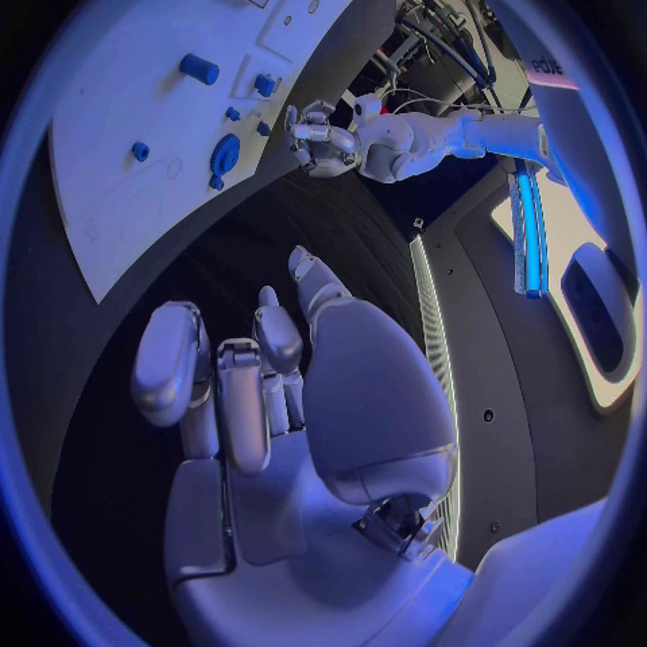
In this picture, how far from the camera is the spot at pixel 465,286? A rough figure will do.
Answer:
Seen from the camera, the spot at pixel 465,286 lies at a depth of 1.5 m.
What distance separates the spot at pixel 461,231 from the camera? A rough figure will do.
Answer:
The picture puts the spot at pixel 461,231 at a depth of 1.8 m.
the spot at pixel 256,142 or the spot at pixel 312,190 nearer to camera
Answer:
Of the two, the spot at pixel 256,142 and the spot at pixel 312,190, the one nearest the camera is the spot at pixel 256,142.
